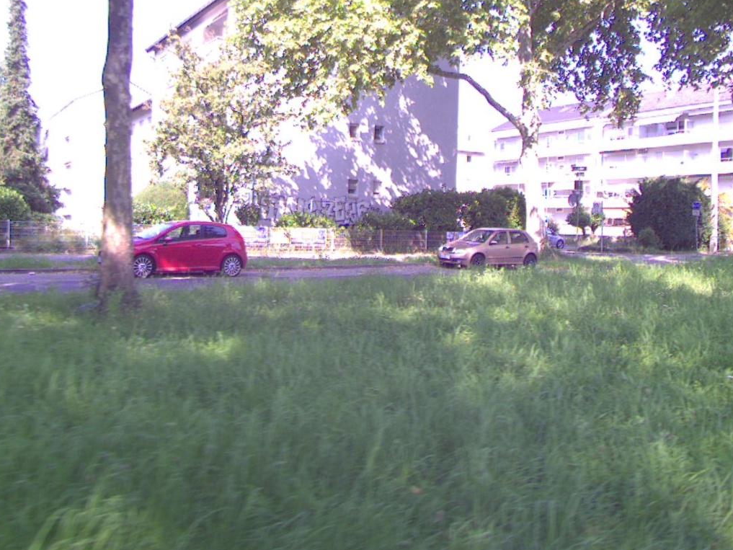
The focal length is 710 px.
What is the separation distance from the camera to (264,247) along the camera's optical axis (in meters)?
23.3

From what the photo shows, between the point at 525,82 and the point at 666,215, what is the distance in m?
20.7

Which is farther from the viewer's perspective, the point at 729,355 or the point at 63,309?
the point at 63,309

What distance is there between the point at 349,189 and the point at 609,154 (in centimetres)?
4697

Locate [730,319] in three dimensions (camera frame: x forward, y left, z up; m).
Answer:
(7.59, -3.68, -0.42)

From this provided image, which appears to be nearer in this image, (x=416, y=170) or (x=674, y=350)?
(x=674, y=350)

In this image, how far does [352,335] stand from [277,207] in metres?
28.2

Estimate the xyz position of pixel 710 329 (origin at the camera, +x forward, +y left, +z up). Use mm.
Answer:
(7277, -3339, -501)

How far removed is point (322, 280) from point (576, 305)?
3475mm

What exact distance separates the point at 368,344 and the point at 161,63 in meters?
23.4

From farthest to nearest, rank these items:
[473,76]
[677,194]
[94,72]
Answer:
[677,194]
[473,76]
[94,72]

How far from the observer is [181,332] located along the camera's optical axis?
568 centimetres

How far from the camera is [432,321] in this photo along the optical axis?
720 cm

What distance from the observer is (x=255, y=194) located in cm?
3326

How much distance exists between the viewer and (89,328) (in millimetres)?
5669

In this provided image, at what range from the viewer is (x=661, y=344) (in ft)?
21.7

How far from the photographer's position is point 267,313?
709 cm

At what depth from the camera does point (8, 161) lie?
43.1 metres

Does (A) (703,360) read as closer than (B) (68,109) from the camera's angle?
Yes

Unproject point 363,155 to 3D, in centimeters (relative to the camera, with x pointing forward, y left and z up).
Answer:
(3640, 17, 592)

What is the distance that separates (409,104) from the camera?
37.7 meters

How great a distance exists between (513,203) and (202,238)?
21797mm

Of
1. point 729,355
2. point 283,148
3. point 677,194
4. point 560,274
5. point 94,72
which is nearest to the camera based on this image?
point 729,355
